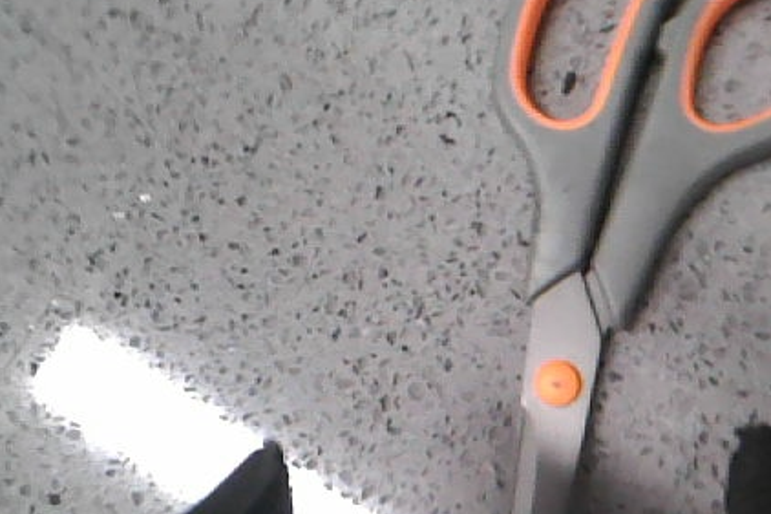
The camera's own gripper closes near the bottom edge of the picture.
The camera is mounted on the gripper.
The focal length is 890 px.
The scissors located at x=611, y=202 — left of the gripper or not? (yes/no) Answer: no
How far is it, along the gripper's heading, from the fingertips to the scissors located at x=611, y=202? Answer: 3.5 in
